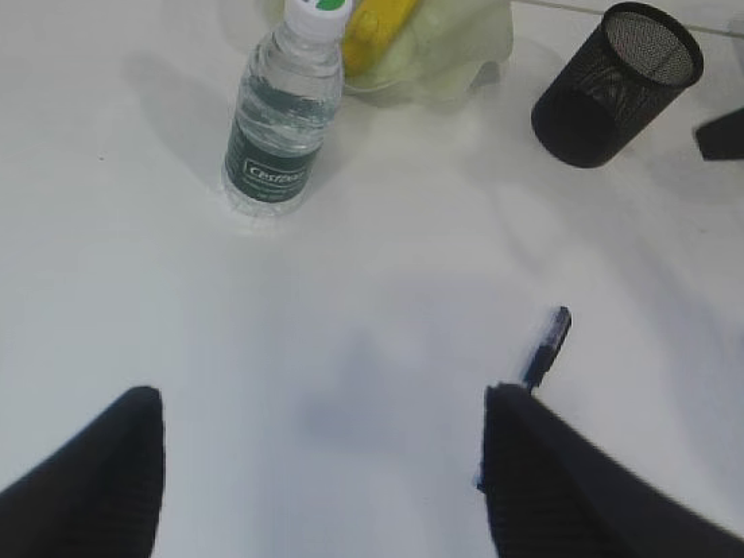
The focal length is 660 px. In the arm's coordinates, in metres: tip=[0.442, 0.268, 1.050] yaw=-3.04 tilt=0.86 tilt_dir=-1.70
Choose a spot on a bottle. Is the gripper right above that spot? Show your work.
Bottle: at (290, 92)
Spot straight below the gripper: (186, 535)
Error right in the picture ≈ 0.025 m
Error up in the picture ≈ 0.213 m
Picture right, in the arm's axes = (cos(yaw), sin(yaw)) = (cos(-3.04), sin(-3.04)) = (-0.995, -0.101)
Picture up, in the arm's axes = (-sin(yaw), cos(yaw)) = (0.101, -0.995)
Move = error right × picture right + error up × picture up = 0.025 × (-0.995, -0.101) + 0.213 × (0.101, -0.995) = (-0.003, -0.214) m
New position = tip + move = (0.442, 0.268) + (-0.003, -0.214) = (0.439, 0.054) m
Length of the move = √((-0.003)² + (-0.214)²) = 0.214 m
Lined up (within 0.02 m)? 0.214 ≥ 0.02, so no
